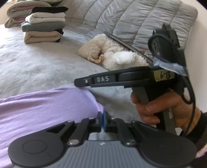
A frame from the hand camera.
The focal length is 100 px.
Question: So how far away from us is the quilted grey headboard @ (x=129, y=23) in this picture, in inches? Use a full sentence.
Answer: The camera sees the quilted grey headboard @ (x=129, y=23) at a depth of 17.6 in.

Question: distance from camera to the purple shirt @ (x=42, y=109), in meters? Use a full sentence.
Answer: From the lens, the purple shirt @ (x=42, y=109) is about 0.130 m away.

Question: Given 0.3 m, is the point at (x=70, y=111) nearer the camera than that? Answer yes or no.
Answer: yes

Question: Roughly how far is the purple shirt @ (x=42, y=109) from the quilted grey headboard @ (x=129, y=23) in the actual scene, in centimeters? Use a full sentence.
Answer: From the purple shirt @ (x=42, y=109) to the quilted grey headboard @ (x=129, y=23) it is 58.7 cm.

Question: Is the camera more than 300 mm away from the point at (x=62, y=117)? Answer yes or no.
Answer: no

